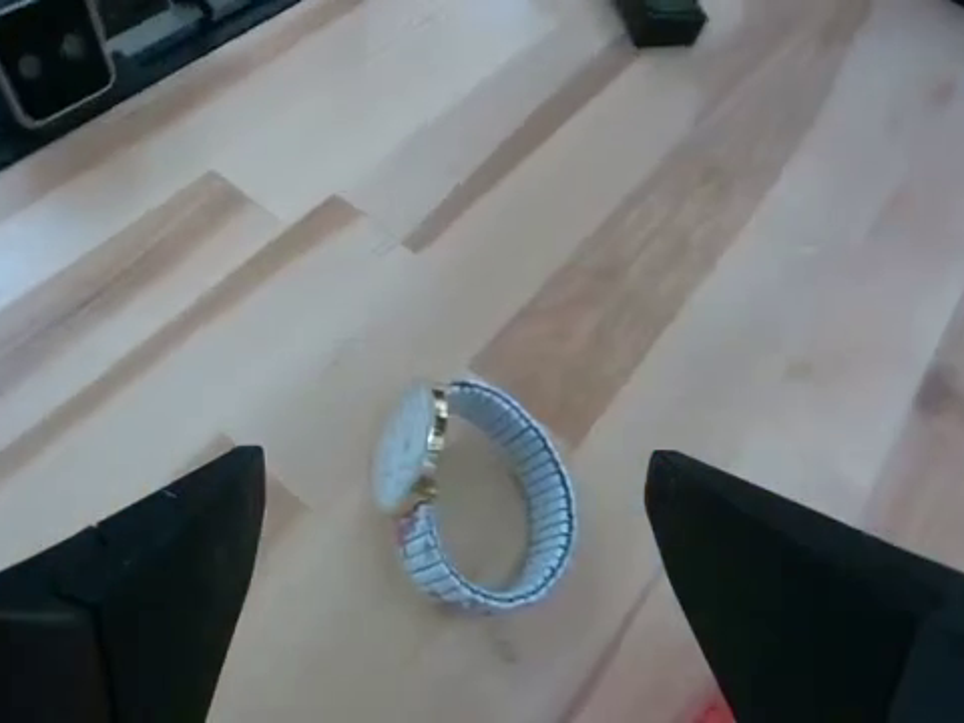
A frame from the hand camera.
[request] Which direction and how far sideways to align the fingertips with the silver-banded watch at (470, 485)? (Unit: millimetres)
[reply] right: 12 mm
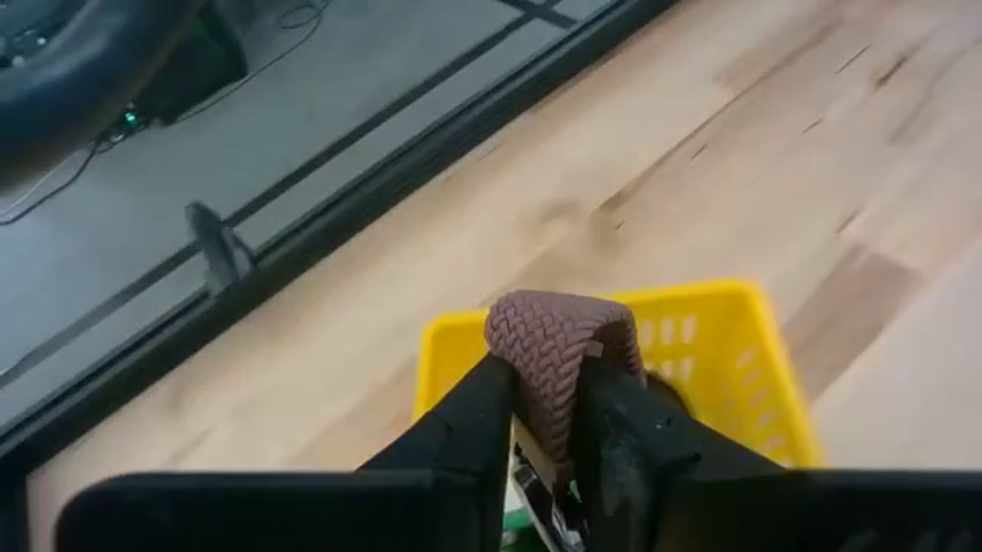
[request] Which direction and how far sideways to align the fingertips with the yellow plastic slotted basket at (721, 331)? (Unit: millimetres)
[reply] right: 65 mm
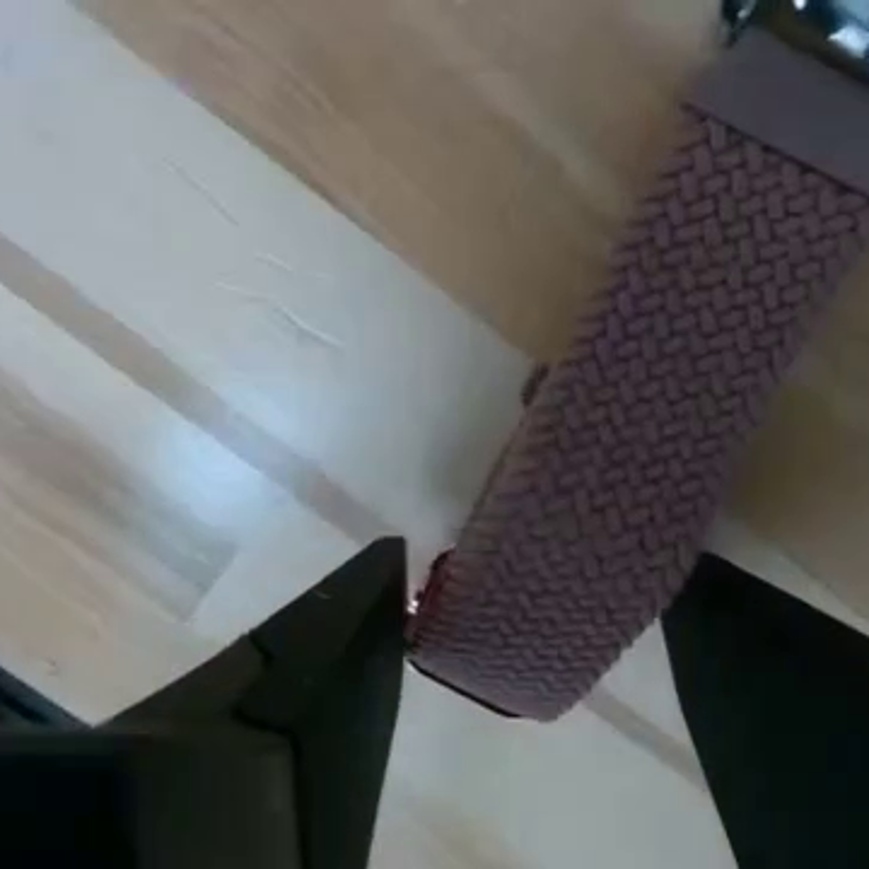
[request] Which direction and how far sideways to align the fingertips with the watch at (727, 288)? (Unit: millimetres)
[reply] right: 11 mm
